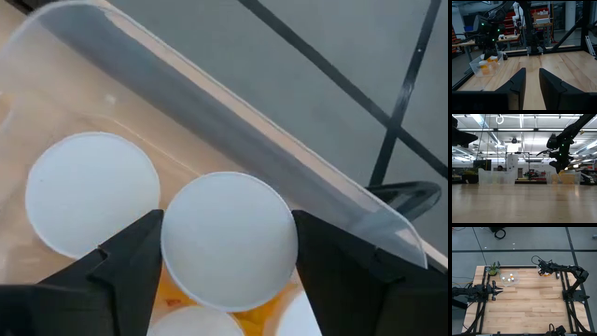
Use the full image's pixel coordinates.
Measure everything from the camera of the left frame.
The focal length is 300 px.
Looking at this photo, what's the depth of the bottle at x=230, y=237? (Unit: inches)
About 3.9 inches.
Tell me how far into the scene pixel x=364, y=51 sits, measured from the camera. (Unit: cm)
166.1 centimeters or so.
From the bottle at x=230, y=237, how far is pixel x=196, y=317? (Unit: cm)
It's about 6.3 centimeters.
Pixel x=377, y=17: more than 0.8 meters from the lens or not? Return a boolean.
true
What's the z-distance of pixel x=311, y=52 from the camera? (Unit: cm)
Approximately 150.8 centimeters.
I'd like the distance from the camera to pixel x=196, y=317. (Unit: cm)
I'd say 13.8 centimeters.
